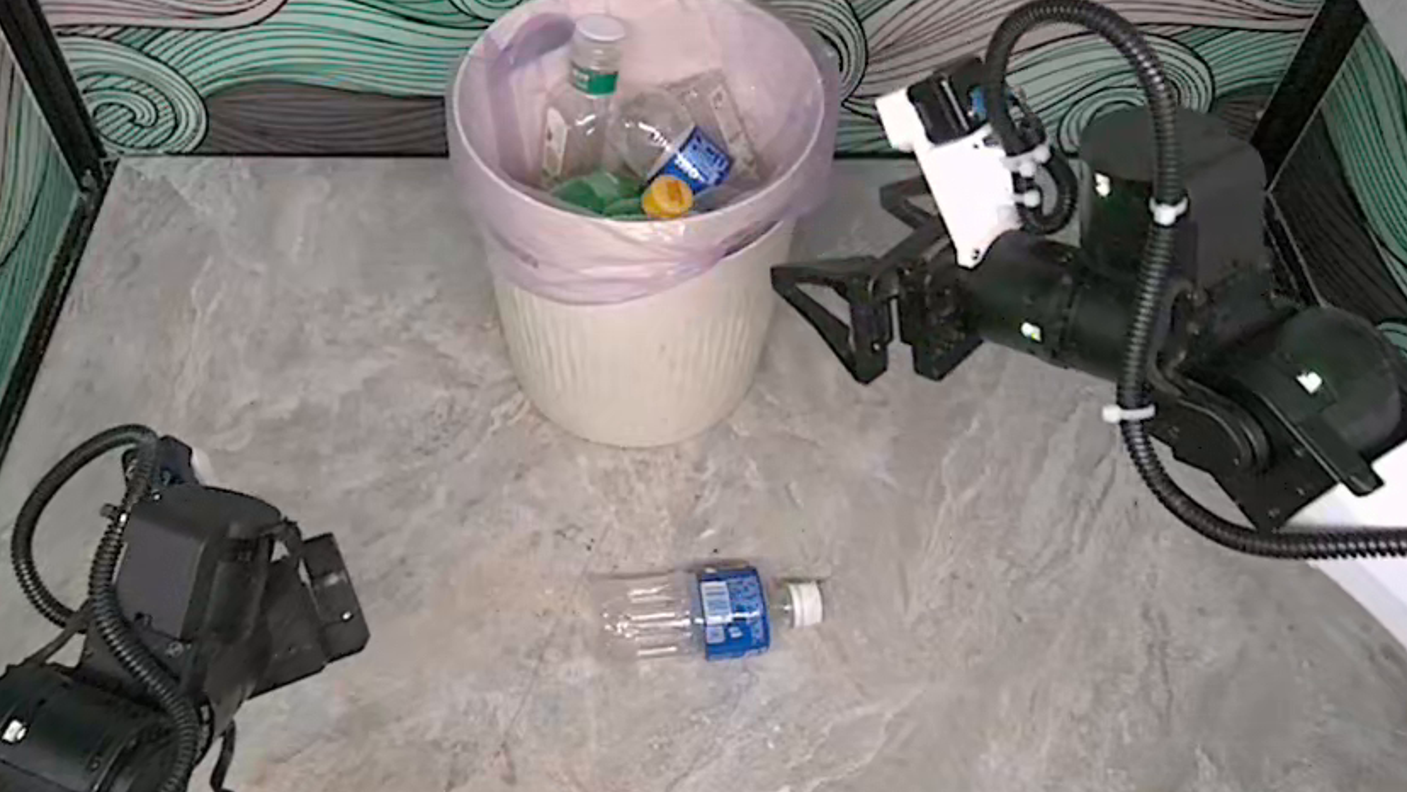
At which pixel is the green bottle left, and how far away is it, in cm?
(607, 194), 92.1 cm
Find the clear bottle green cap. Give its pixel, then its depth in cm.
(588, 141), 97.1 cm
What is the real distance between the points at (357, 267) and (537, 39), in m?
0.322
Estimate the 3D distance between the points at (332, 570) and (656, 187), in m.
0.308
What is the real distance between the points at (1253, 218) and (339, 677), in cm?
68.2
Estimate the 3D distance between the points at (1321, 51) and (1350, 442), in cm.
82.2
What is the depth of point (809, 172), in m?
0.831
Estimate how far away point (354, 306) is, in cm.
112.4
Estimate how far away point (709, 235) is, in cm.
79.6
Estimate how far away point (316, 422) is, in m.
1.040
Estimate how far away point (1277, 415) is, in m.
0.466
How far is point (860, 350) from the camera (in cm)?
60.2
